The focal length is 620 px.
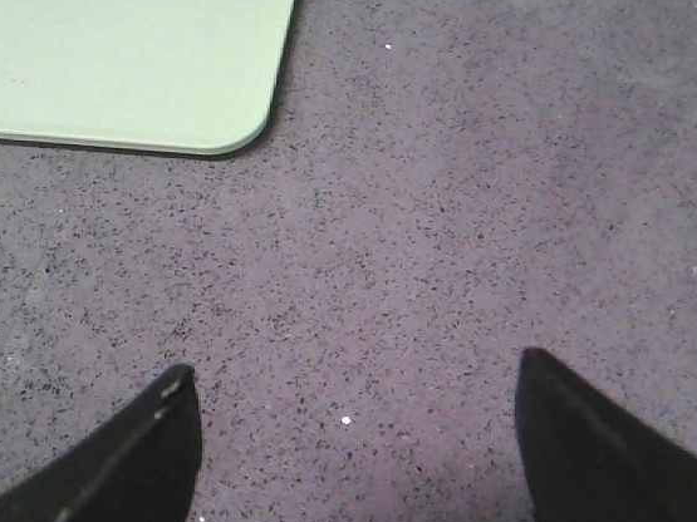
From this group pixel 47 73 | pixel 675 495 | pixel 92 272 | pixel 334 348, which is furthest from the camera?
pixel 47 73

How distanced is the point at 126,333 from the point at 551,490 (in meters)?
0.256

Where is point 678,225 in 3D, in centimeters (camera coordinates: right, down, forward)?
(18.5, -2.0, 34.8)

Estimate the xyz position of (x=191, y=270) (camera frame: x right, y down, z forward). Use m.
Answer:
(-0.084, 0.005, 0.331)

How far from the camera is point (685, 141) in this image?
1.252 ft

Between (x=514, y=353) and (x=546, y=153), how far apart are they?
5.35 inches

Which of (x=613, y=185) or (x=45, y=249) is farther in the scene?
(x=613, y=185)

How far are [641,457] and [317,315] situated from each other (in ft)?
0.802

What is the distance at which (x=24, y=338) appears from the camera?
31.1 cm

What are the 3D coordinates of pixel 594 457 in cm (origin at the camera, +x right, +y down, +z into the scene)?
(3.3, 2.6, 8.4)

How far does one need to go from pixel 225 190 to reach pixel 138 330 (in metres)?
0.095

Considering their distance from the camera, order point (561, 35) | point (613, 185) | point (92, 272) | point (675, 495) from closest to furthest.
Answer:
point (675, 495) < point (92, 272) < point (613, 185) < point (561, 35)

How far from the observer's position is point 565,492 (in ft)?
0.311

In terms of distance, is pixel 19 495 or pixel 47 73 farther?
pixel 47 73

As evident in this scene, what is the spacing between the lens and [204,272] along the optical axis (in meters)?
0.330

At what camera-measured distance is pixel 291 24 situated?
0.438 meters

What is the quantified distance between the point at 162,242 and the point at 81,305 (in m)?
0.052

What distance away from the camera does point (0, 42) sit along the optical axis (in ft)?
1.385

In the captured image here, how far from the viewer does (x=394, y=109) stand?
1.294 ft

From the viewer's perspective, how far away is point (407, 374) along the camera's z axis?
0.300m

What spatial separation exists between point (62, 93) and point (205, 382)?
225 mm

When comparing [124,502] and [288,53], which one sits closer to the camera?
[124,502]

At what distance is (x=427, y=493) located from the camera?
0.893ft
